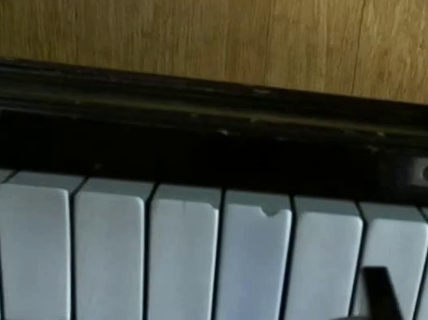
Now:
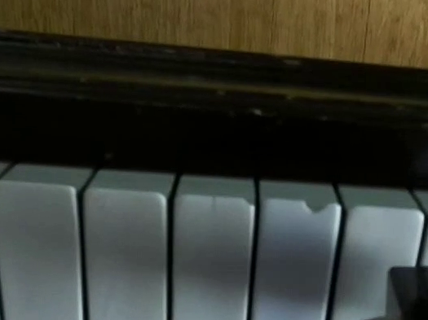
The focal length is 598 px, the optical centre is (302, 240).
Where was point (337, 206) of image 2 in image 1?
[288, 211]
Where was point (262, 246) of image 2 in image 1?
[225, 245]
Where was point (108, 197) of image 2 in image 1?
[96, 200]
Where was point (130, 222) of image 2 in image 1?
[113, 222]
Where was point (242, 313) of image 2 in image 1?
[208, 303]
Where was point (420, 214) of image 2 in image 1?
[359, 220]
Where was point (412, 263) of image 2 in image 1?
[353, 263]
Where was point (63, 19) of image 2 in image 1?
[67, 46]
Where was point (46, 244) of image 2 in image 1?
[42, 239]
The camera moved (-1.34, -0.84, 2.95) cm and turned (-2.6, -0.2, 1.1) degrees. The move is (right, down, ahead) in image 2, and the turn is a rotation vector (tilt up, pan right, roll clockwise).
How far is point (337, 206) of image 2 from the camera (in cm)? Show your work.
Same point in image 1: (288, 211)
Lens distortion: small
Without the rotation = (288, 211) rotated by (2.6, 0.2, -1.1) degrees = (289, 184)
Shift in x = 289 - 337 = -48 px
Pixels from centre = 289 - 302 = -13 px
Depth = (focal length * move right - pixels from centre * move ahead) / shift = (598 * (-1.34) - (-13) * 2.95) / (-48) = (-801.32 - (-38.35)) / (-48) = -762.97 / (-48) = 15.9 cm
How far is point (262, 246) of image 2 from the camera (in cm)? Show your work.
Same point in image 1: (225, 245)
Lens distortion: small
Without the rotation = (225, 245) rotated by (2.6, 0.2, -1.1) degrees = (227, 219)
Shift in x = 227 - 262 = -35 px
Pixels from centre = 227 - 302 = -75 px
Depth = (focal length * move right - pixels from centre * move ahead) / shift = (598 * (-1.34) - (-75) * 2.95) / (-35) = (-801.32 - (-221.25)) / (-35) = -580.07 / (-35) = 16.6 cm
